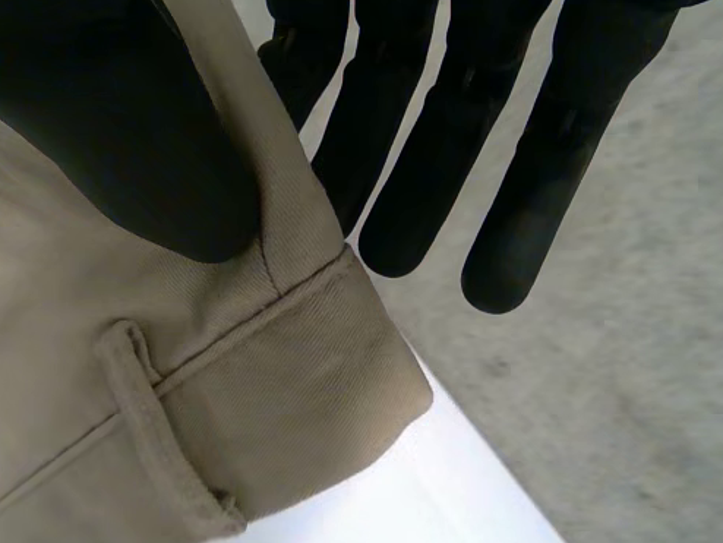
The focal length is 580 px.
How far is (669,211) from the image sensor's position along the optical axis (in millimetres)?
594

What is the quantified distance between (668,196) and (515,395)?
0.27 m

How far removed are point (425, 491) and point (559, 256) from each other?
0.29 meters

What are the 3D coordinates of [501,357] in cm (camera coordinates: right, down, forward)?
(16.7, 10.4, 70.6)

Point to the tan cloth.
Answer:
(76, 414)

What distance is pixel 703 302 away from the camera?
1.942 ft

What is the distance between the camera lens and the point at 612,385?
0.65 m

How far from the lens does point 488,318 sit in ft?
2.33

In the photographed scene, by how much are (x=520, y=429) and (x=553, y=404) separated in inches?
2.07

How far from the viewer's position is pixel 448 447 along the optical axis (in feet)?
2.17

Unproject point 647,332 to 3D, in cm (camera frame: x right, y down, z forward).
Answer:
(29.9, 6.5, 62.3)

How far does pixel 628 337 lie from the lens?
63.4 cm

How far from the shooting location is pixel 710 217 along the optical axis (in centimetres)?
57.5

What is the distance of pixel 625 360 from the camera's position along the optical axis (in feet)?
2.09

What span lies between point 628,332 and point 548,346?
0.09 metres
